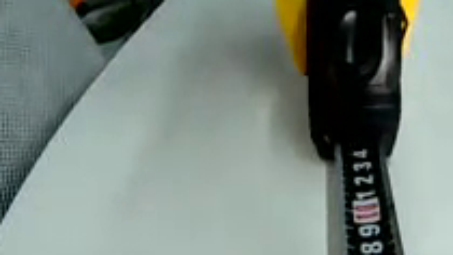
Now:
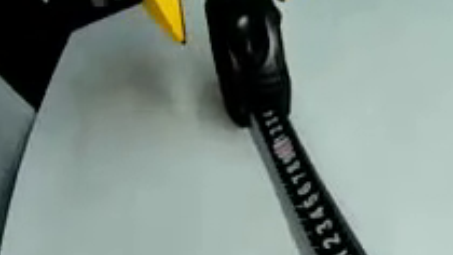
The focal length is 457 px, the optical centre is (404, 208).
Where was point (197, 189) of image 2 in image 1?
[237, 238]
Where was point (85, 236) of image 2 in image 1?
[86, 250]
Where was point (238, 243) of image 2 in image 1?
out of view
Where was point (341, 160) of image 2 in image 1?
out of view
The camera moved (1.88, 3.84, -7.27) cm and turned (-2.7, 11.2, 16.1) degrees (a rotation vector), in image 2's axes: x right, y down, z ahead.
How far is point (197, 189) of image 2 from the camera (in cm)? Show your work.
In image 1: (237, 238)
Lens distortion: too large to triangulate
Depth ≈ 23.6 cm
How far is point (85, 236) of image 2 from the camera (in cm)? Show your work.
In image 1: (86, 250)
Lens distortion: too large to triangulate
Depth ≈ 21.2 cm
